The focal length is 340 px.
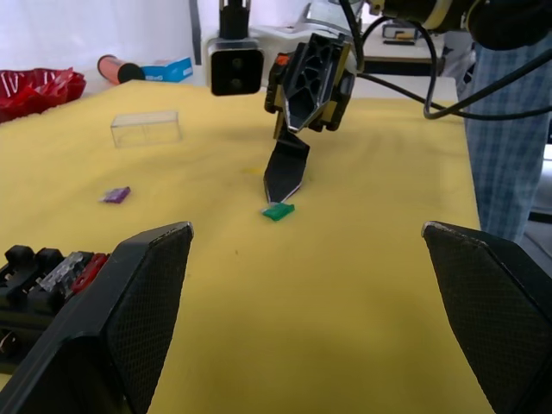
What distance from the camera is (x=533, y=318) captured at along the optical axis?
0.06 metres

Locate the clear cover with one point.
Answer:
(146,128)

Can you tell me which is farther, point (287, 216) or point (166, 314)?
point (287, 216)

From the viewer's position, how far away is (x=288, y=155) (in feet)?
0.87

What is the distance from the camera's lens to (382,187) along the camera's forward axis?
241mm

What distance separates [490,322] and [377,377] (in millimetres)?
59

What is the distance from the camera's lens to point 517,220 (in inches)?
33.05

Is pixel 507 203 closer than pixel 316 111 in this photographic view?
No

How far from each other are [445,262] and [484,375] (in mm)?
28

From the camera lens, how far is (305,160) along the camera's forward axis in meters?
0.26

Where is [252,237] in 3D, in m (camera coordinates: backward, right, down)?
(-0.203, -0.014, 0.022)

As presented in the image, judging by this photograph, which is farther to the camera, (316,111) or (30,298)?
(316,111)

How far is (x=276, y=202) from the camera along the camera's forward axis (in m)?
0.23

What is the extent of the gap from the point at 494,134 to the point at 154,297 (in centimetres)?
89.3

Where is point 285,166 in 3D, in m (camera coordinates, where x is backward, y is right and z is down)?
(-0.257, 0.007, -0.027)

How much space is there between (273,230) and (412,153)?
0.15 meters

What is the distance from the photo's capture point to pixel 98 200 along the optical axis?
0.832ft

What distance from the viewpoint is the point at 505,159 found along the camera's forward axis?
787 millimetres
